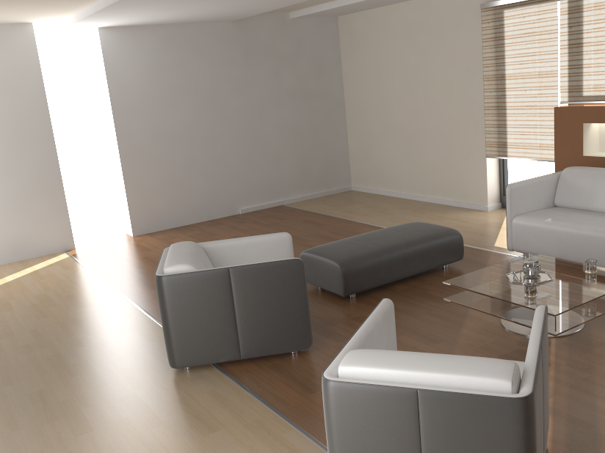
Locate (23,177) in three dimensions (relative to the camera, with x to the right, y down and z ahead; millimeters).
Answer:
(-3148, -549, 7410)

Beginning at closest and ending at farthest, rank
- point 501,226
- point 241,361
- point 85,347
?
1. point 241,361
2. point 85,347
3. point 501,226

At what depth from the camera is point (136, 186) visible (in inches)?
319

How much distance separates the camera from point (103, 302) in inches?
224

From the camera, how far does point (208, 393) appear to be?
12.4 ft

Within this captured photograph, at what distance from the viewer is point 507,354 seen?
12.7 feet

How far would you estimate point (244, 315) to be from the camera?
158 inches

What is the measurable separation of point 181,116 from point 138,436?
18.1 feet

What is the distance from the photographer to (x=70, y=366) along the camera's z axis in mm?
4383

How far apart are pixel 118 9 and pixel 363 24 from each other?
12.3ft

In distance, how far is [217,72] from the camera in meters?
8.46

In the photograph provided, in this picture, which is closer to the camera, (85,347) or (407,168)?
(85,347)

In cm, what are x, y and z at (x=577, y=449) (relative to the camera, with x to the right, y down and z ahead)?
(123, 100, 288)

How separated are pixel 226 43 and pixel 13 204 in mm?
3290

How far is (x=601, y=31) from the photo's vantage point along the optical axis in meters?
5.94

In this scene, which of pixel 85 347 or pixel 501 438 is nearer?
pixel 501 438

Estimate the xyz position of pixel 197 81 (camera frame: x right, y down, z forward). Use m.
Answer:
(-1.33, -1.84, 8.34)

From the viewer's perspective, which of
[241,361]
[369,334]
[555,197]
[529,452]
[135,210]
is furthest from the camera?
[135,210]

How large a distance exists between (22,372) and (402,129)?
5750mm

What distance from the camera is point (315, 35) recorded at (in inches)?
360

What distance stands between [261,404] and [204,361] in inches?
24.5

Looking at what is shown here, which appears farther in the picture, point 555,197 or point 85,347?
point 555,197

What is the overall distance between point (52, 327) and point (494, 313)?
134 inches
